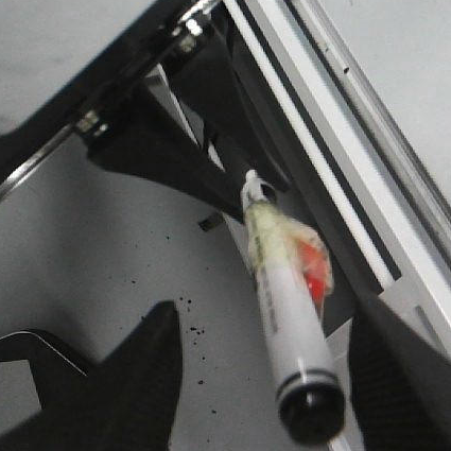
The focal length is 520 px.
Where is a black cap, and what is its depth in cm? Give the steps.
Position in the image: (312, 410)
Opposite edges: (280, 414), (343, 414)
Size in the image = 343 - 280 = 63 px
Physical size: about 1.1 cm
Depth = focal length * physical size / size in the image = 520 * 1.1 / 63 = 9.1 cm
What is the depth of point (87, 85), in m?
0.17
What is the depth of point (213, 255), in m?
1.14
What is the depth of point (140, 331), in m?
0.10
